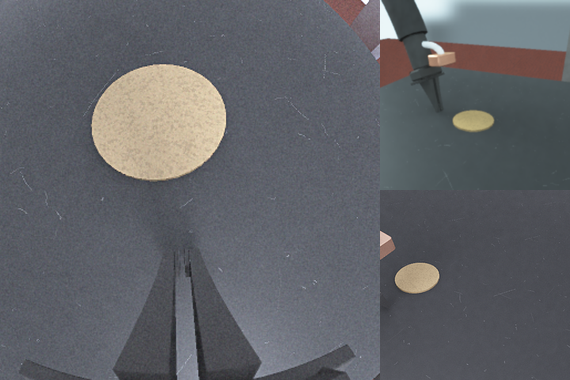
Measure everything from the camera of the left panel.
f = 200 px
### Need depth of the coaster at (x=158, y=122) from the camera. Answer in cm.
12.3

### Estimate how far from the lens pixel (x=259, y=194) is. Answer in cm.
12.3

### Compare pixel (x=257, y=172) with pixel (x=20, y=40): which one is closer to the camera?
pixel (x=257, y=172)

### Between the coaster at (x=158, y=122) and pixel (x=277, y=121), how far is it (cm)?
8.5

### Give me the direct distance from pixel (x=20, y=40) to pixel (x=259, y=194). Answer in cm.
34.2

